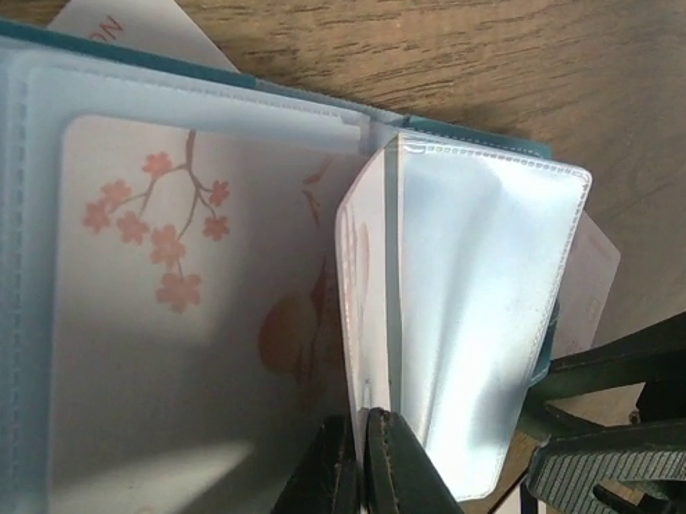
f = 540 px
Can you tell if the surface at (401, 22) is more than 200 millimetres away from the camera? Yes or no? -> No
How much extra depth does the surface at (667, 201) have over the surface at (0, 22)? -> Roughly 179 millimetres
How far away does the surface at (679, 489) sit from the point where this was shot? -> Roughly 168 millimetres
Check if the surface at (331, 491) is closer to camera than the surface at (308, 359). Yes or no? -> Yes
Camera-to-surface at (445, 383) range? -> Roughly 124 millimetres
